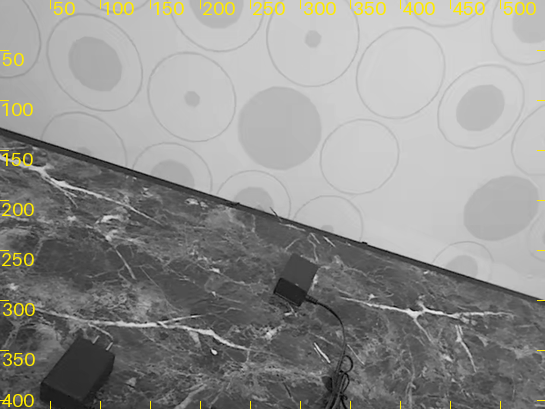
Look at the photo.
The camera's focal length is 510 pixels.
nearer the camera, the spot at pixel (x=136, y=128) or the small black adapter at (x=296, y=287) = The small black adapter at (x=296, y=287)
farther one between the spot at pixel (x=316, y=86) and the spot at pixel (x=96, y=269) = The spot at pixel (x=316, y=86)
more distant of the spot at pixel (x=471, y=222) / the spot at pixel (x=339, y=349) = The spot at pixel (x=471, y=222)
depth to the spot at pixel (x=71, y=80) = 62.6 cm
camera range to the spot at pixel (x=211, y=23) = 59.0 cm
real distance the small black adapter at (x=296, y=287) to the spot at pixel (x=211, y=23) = 28.6 cm
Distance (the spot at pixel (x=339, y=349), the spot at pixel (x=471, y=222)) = 30.6 cm
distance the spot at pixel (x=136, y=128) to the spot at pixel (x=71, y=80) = 8.4 cm
